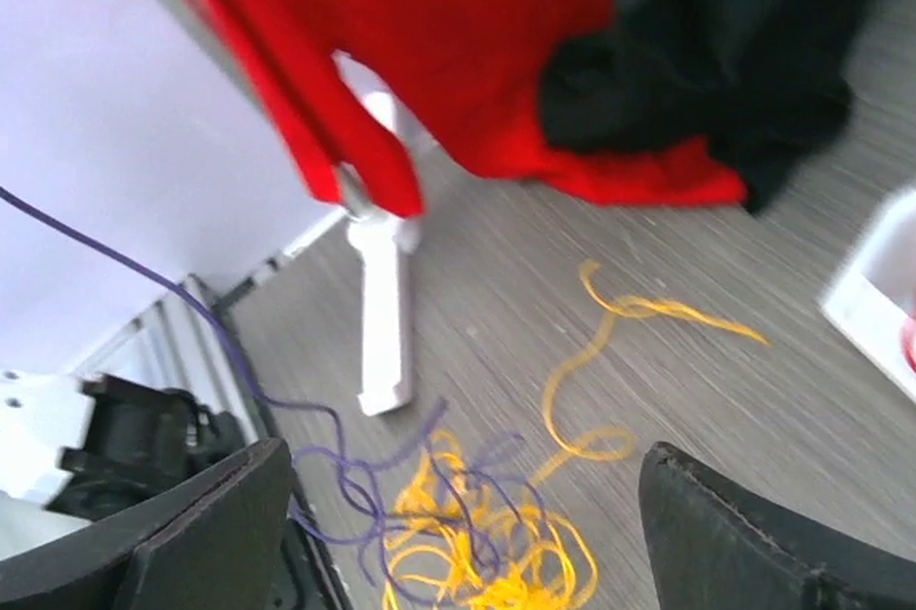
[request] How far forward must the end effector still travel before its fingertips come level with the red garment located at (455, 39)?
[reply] 389mm.
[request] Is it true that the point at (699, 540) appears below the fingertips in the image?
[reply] Yes.
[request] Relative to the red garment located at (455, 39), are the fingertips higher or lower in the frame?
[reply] Lower.
